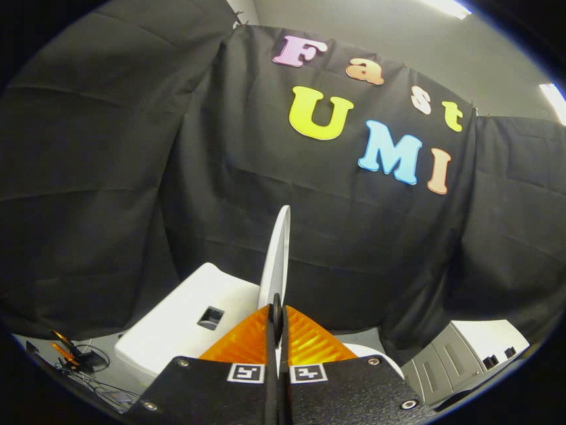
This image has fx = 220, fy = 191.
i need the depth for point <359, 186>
around 103.3 cm
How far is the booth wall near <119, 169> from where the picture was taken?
around 63.2 cm
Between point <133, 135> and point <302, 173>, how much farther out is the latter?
around 37.0 cm
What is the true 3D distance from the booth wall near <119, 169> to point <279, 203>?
around 73.3 cm
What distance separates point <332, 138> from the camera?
around 101.8 cm
